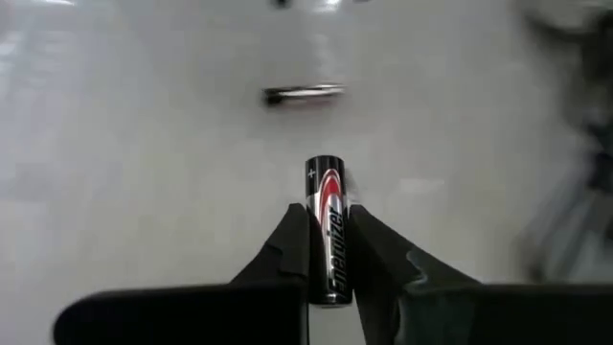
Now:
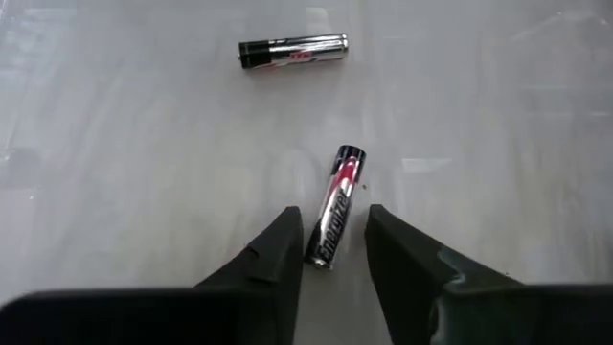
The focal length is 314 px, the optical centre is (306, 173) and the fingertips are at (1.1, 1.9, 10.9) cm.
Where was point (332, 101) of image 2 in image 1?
[331, 131]
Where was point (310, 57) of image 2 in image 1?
[316, 99]
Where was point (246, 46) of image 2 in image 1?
[268, 91]
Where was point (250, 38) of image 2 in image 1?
[270, 85]
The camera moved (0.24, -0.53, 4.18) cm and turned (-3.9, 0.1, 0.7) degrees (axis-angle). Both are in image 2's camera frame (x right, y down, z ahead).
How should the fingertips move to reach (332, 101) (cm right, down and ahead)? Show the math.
Same point in image 1: (331, 131)
Lens distortion: small
Without the rotation = (331, 131) rotated by (3.9, -0.1, -0.7) degrees = (330, 109)
Disparity in y = 109 - 101 = 8 px, too small to triangulate
Depth ≈ 12.1 cm
Right of the camera = (x - centre x) * depth / focal length = (332 - 306) * 12.1 / 314 = 1.0 cm
Down from the camera = (y - centre y) * depth / focal length = (101 - 173) * 12.1 / 314 = -2.8 cm
From the fingertips = (right, down, depth) - fingertips = (1.0, -2.8, 12.1) - (1.1, 1.9, 10.9) = (-0.1, -4.7, 1.2) cm
Between the fingers? no
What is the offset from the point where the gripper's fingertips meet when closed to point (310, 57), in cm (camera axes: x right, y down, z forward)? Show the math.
Same point in image 1: (316, 99)
Lens distortion: small
Without the rotation = (316, 99) rotated by (3.9, -0.1, -0.7) degrees = (315, 76)
Disparity in y = 76 - 57 = 19 px
Pixels from centre = 76 - 173 = -97 px
Depth = (focal length * move down - pixels from centre * move ahead) / disparity = (314 * (-0.53) - (-97) * 4.18) / 19 = (-166.42 - (-405.46)) / 19 = 239.04 / 19 = 12.6 cm
Right of the camera = (x - centre x) * depth / focal length = (310 - 306) * 12.6 / 314 = 0.2 cm
Down from the camera = (y - centre y) * depth / focal length = (57 - 173) * 12.6 / 314 = -4.7 cm
From the fingertips = (right, down, depth) - fingertips = (0.2, -4.7, 12.6) - (1.1, 1.9, 10.9) = (-0.9, -6.6, 1.7) cm
Between the fingers? no
